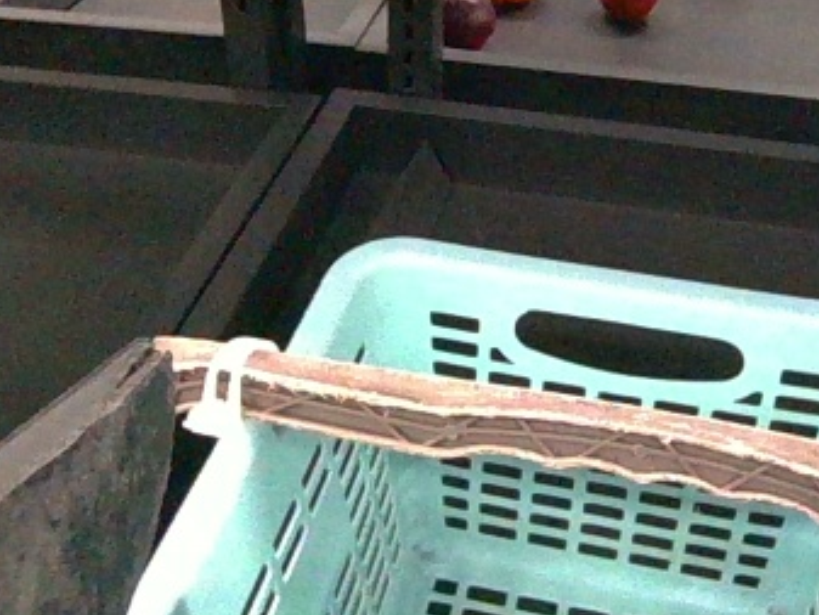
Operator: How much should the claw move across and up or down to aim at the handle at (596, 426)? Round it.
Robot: 2cm right, 10cm down.
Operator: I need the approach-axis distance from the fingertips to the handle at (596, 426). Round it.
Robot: Around 9cm.
